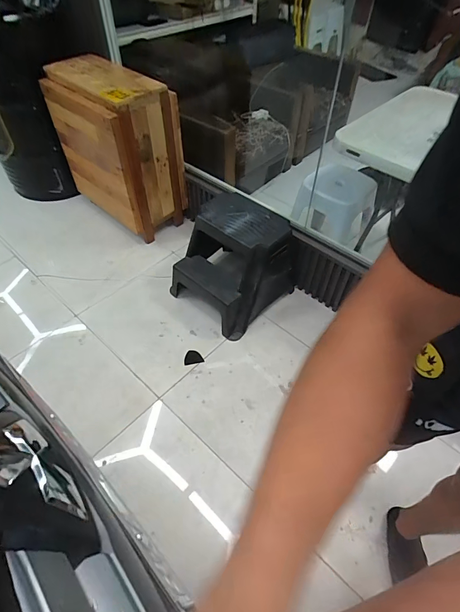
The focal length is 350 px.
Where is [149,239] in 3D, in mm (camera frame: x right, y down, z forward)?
(-450, -369, 1972)

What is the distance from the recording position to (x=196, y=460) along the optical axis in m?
1.259

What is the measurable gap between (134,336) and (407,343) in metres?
1.428

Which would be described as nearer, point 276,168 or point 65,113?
point 65,113

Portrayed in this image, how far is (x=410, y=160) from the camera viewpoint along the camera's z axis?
119.6 centimetres

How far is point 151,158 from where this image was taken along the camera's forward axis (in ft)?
5.571

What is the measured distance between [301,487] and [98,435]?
1225mm

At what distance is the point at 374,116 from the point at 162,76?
3.960 feet

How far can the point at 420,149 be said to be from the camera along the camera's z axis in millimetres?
1222

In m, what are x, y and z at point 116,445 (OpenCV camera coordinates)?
(-0.411, 0.506, 1.283)

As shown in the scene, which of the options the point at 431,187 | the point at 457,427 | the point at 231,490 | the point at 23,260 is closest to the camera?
the point at 431,187

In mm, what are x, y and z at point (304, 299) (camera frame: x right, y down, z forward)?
(364, -34, 1727)

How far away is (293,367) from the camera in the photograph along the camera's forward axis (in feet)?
4.771

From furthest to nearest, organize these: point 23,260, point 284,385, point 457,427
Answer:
point 23,260 → point 284,385 → point 457,427

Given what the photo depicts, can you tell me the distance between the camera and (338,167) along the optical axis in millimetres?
1571

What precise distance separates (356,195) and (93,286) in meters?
1.343

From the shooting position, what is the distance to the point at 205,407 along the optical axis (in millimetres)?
1376

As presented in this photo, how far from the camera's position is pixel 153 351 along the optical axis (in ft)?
5.043

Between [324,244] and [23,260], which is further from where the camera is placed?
[23,260]

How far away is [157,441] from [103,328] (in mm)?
605

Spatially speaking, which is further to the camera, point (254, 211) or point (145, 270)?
point (145, 270)

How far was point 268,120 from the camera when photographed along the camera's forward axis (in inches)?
90.81

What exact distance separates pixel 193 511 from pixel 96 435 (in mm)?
434
